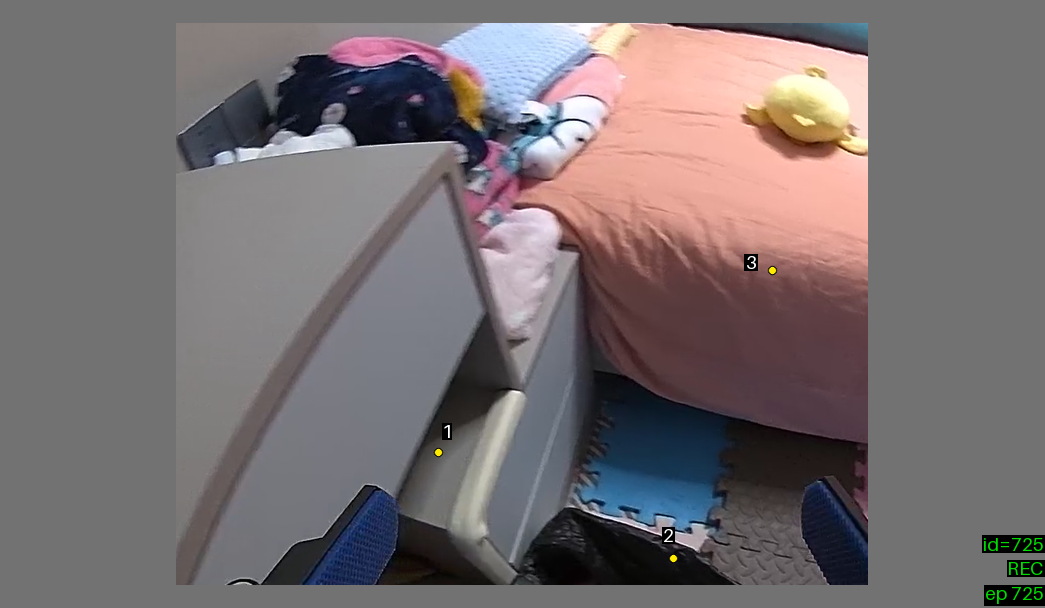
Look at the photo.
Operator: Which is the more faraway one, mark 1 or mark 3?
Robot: Mark 3
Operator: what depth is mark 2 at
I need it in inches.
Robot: 23 inches
